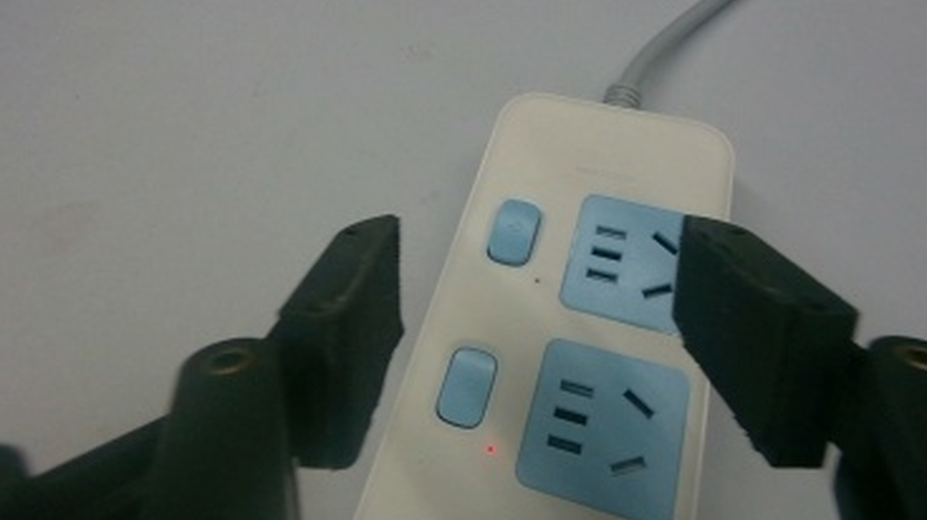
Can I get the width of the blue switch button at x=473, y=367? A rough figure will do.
1 cm
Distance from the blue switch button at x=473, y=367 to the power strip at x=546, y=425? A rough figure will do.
2 cm
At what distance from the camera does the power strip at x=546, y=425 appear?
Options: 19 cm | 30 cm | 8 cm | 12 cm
12 cm
